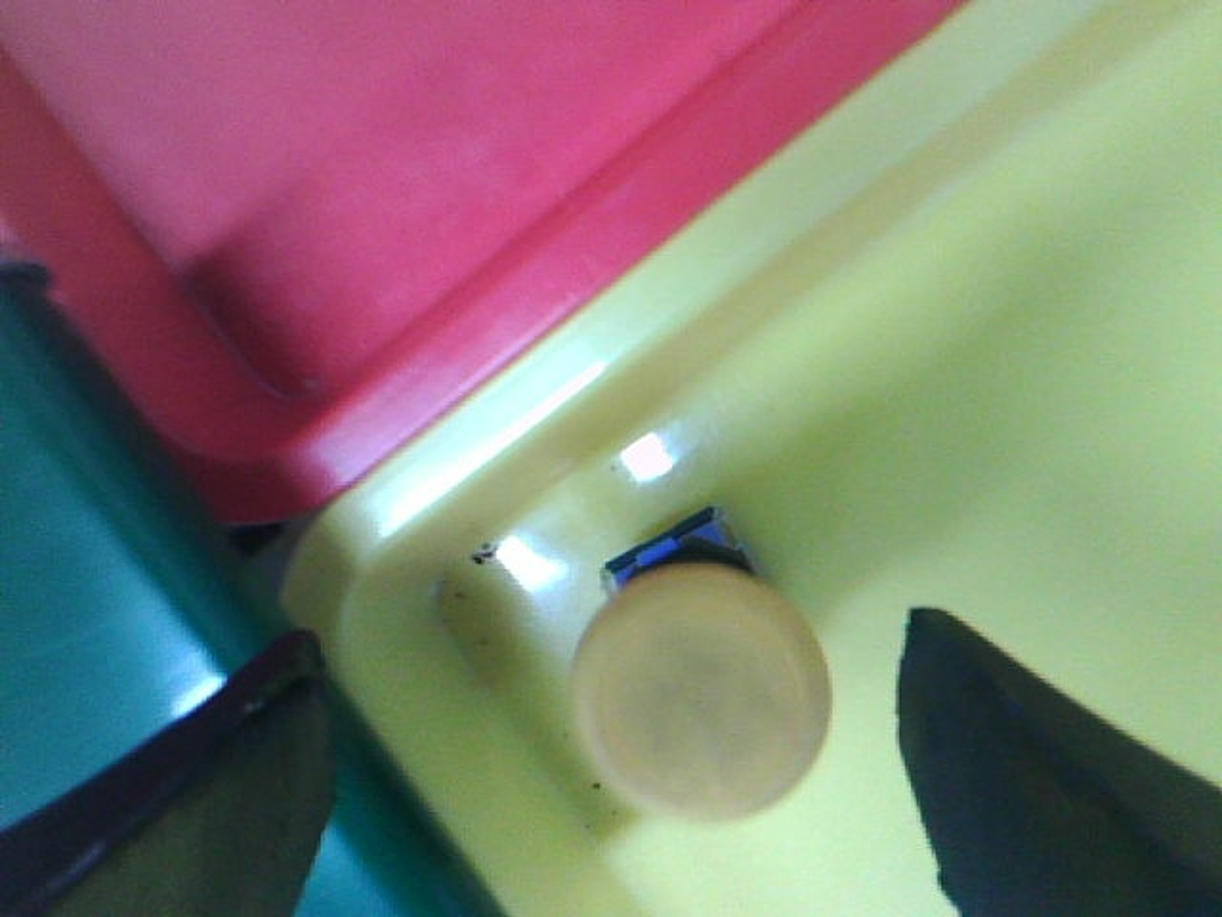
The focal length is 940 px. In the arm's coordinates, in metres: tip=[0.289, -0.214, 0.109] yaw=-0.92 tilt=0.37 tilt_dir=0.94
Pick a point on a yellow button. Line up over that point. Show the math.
Yellow button: at (701, 692)
Spot straight below the gripper: (644, 654)
Offset right in the image ≈ 0.009 m
Offset up in the image ≈ -0.005 m
Image right, in the arm's axes = (cos(yaw), sin(yaw)) = (cos(-0.92), sin(-0.92)) = (0.606, -0.796)
Image up, in the arm's axes = (-sin(yaw), cos(yaw)) = (0.796, 0.606)
Move = offset right × image right + offset up × image up = 0.009 × (0.606, -0.796) + (-0.005) × (0.796, 0.606) = (0.001, -0.010) m
New position = tip + move = (0.289, -0.214) + (0.001, -0.010) = (0.290, -0.224) m
Distance to move = √(0.001² + (-0.010)²) = 0.010 m
Lined up before moving (within 0.02 m)? 0.010 < 0.02, so yes
